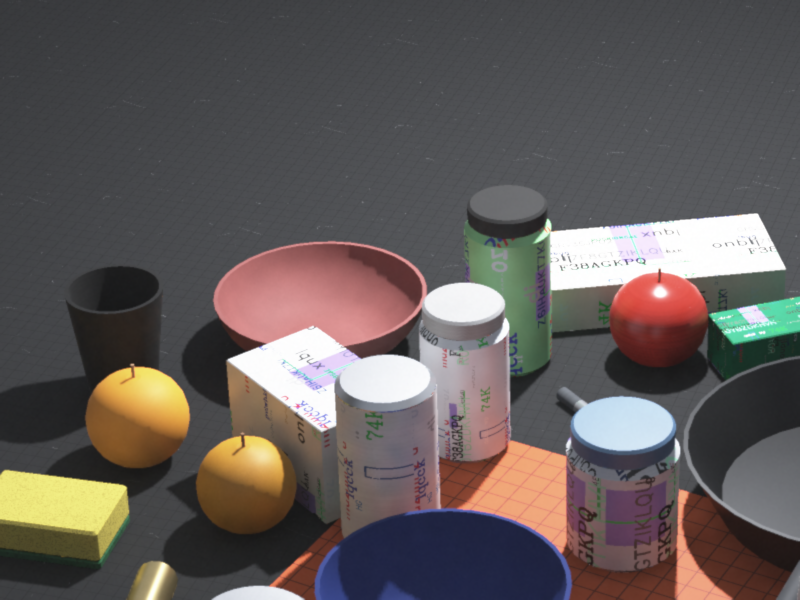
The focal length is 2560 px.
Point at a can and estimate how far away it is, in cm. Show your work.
Position in the image: (386, 439)
Opposite edges: (383, 355), (392, 515)
Apparent size = sqrt((392 - 383)^2 + (515 - 355)^2) = 160 px
Actual size ≈ 10.4 cm
Distance = focal length * actual size / apparent size = 2560 * 10.4 / 160 = 166.4 cm
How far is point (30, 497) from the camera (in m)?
1.709
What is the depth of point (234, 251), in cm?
205.5
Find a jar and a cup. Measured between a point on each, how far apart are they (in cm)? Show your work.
Jar: pixel (622, 484), depth ≈ 161.7 cm
Cup: pixel (116, 319), depth ≈ 181.2 cm
Difference in the image plane ≈ 35.7 cm
Depth difference = 181.2 - 161.7 = 19.5 cm
Total distance = sqrt(difference in the image plane^2 + depth difference^2) = sqrt(35.7^2 + 19.5^2) = 40.7 cm
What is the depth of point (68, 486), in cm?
171.9
